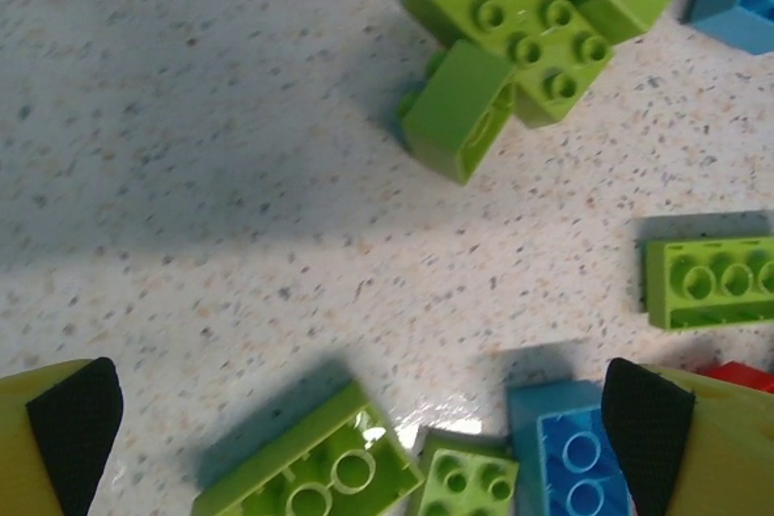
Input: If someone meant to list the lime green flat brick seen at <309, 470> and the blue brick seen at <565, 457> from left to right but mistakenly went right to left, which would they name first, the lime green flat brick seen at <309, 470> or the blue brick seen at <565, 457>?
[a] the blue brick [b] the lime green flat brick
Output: [a]
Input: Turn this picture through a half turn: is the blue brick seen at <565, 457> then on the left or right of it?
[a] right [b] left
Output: [b]
